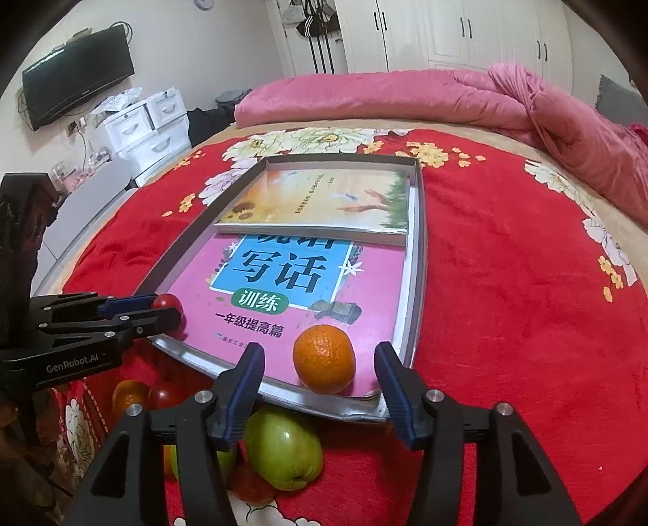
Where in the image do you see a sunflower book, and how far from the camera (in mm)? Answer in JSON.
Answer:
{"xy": [320, 200], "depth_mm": 261}

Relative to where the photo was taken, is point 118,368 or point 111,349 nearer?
point 111,349

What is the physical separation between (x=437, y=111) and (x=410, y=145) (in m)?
0.289

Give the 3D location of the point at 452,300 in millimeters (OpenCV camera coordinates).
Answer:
(96, 12, 164)

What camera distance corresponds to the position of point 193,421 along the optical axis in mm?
60

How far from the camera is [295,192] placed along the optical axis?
0.930ft

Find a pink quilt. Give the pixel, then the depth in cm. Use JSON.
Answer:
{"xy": [425, 99], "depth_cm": 46.4}

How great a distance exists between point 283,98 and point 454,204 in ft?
2.196

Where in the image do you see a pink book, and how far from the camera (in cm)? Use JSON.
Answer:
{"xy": [284, 291], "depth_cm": 19.3}

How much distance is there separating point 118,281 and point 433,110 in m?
0.743

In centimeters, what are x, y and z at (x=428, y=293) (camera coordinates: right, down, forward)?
(7.9, 0.8, 17.2)

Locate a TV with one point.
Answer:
[77, 73]

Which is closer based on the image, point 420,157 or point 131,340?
point 131,340

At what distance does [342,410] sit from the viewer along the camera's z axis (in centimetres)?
11.2

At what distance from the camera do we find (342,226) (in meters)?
0.218

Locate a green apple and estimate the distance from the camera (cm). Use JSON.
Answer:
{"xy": [284, 452], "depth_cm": 9.8}

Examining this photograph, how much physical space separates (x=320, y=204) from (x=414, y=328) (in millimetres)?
177

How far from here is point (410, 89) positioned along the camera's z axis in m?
0.485

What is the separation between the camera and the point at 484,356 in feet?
0.428

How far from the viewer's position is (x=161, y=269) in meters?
0.206

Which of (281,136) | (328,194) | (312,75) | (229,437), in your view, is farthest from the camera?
(312,75)

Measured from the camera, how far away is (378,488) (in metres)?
0.097

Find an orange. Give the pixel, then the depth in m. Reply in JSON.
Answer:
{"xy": [324, 358], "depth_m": 0.117}
